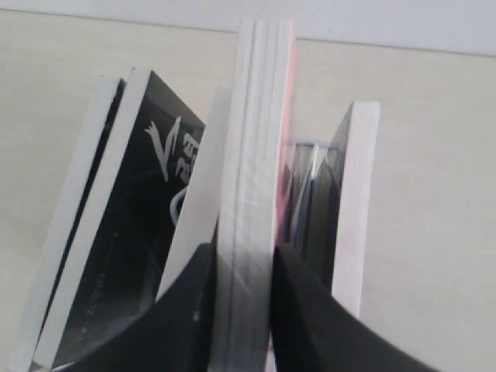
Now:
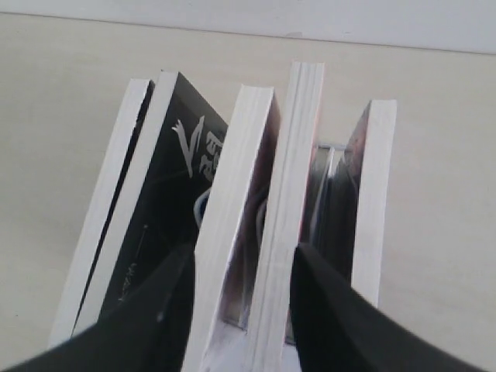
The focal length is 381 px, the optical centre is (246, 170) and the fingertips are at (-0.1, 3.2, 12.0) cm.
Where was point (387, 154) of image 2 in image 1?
[370, 158]
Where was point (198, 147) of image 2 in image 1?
[174, 149]
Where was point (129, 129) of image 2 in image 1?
[97, 131]
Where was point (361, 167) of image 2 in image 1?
[343, 170]
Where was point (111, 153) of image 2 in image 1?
[78, 157]
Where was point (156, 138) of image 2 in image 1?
[127, 140]
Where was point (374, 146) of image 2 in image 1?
[356, 149]
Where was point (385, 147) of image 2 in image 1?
[367, 151]
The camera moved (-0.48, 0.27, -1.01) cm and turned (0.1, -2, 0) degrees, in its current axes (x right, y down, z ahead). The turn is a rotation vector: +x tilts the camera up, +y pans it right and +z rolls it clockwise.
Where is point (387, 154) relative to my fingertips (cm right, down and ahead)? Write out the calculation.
Match in image 1: (370, 158)
Lens distortion: small
With the camera's turn undone = (370, 158) rotated by (-0.1, 2, 0) degrees = (385, 159)
Parallax in y = 159 - 154 = 5 px, too small to triangulate
Depth ≈ 17.3 cm
Right of the camera = (x - centre x) × depth / focal length = (387 - 246) × 17.3 / 381 = 6.4 cm
Down from the camera = (y - centre y) × depth / focal length = (154 - 170) × 17.3 / 381 = -0.7 cm
From the fingertips = (right, down, depth) - fingertips = (6.4, -0.7, 17.3) - (-0.1, 3.2, 12.0) = (6.5, -3.9, 5.3) cm
Would closing now pinch that exact spot? no
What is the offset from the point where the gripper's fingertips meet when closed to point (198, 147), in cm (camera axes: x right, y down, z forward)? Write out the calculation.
Match in image 1: (174, 149)
Lens distortion: small
With the camera's turn undone = (174, 149) rotated by (-0.1, 2, 0) degrees = (188, 150)
Parallax in x = 188 - 198 = -10 px
Pixels from centre = 188 - 246 = -58 px
Depth = (focal length × move right - pixels from centre × move ahead) / parallax = (381 × (-0.48) - (-58) × (-1.01)) / (-10) = (-182.88 - 58.58) / (-10) = -241.46 / (-10) = 24.1 cm
Right of the camera = (x - centre x) × depth / focal length = (198 - 246) × 24.1 / 381 = -3.0 cm
Down from the camera = (y - centre y) × depth / focal length = (147 - 170) × 24.1 / 381 = -1.5 cm
From the fingertips = (right, down, depth) - fingertips = (-3.0, -1.5, 24.1) - (-0.1, 3.2, 12.0) = (-2.9, -4.7, 12.1) cm
Would closing now pinch that exact spot? no
